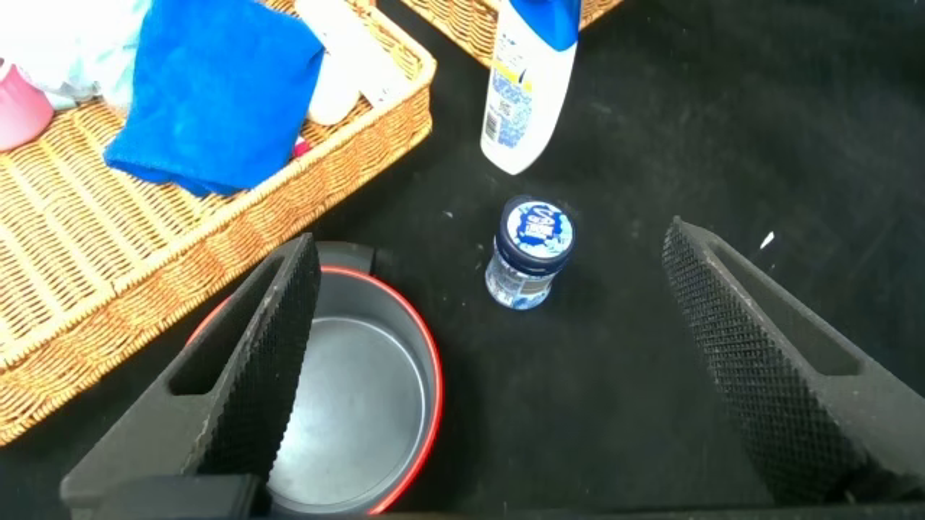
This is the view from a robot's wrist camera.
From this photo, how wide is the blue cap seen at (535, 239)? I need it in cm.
The blue cap seen at (535, 239): about 4.4 cm.
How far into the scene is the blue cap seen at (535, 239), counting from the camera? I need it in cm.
The depth is 28.1 cm.
